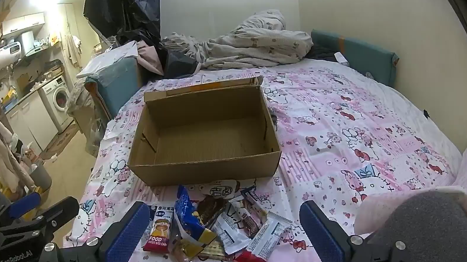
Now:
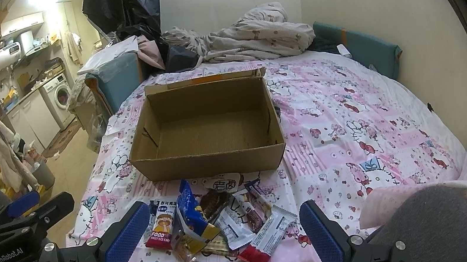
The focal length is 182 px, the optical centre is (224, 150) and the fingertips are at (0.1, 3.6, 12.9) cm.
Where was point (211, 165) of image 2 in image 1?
[208, 172]
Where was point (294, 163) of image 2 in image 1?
[290, 171]
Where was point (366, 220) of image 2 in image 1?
[360, 226]
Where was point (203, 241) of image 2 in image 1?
[200, 245]
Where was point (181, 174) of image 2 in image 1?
[179, 180]
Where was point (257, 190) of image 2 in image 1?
[253, 197]
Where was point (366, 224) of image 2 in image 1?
[360, 229]
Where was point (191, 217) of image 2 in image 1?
[188, 222]
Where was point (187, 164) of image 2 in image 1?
[185, 170]
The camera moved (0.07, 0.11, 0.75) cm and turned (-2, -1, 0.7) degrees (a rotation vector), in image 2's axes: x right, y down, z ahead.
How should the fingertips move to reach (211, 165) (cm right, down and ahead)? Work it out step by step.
In image 1: (208, 172)
Lens distortion: small
Corrected for the turn = (208, 172) rotated by (2, 1, -0.7) degrees = (211, 166)
Parallax in y = 166 - 165 = 1 px, too small to triangulate
Depth by eye ~ 33.1 cm
Right of the camera = (x - centre x) * depth / focal length = (211 - 224) * 33.1 / 182 = -2.4 cm
Down from the camera = (y - centre y) * depth / focal length = (165 - 150) * 33.1 / 182 = 2.7 cm
Offset = (right, down, depth) - fingertips = (-2.4, 2.7, 33.1) - (0.1, 3.6, 12.9) = (-2.5, -0.9, 20.2) cm
If I closed now, would that point be between the fingertips? no
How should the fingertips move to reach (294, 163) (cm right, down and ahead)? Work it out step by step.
In image 1: (290, 171)
Lens distortion: small
Corrected for the turn = (290, 171) rotated by (2, 1, -0.7) degrees = (294, 164)
Parallax in y = 164 - 163 = 1 px, too small to triangulate
Depth by eye ~ 35.6 cm
Right of the camera ~ 14.4 cm
Down from the camera ~ 2.6 cm
Offset = (right, down, depth) - fingertips = (14.4, 2.6, 35.6) - (0.1, 3.6, 12.9) = (14.3, -1.0, 22.7) cm
If I closed now, would that point be between the fingertips? no
